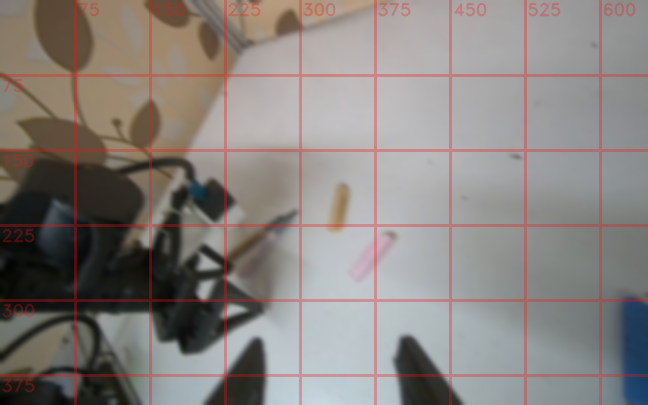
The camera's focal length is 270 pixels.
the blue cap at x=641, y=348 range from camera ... 16.0 cm
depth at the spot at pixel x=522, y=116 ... 26.2 cm
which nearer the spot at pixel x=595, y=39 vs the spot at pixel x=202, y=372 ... The spot at pixel x=595, y=39
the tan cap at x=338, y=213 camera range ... 32.9 cm
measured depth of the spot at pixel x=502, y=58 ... 29.9 cm
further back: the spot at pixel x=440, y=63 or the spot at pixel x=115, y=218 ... The spot at pixel x=440, y=63
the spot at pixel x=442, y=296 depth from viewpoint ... 23.8 cm
